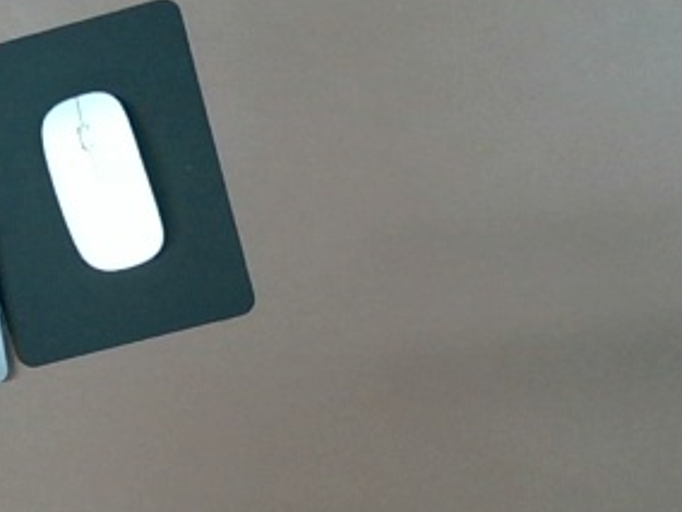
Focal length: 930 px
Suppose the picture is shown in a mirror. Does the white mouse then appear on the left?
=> no
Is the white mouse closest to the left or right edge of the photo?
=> left
